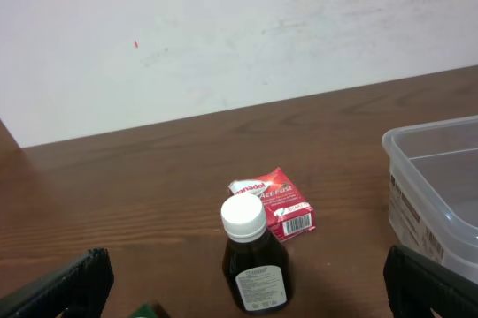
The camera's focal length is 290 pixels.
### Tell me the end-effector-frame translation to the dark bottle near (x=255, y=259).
11 mm right, 83 mm down, 83 mm forward

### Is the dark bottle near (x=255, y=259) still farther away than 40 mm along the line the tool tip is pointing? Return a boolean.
True

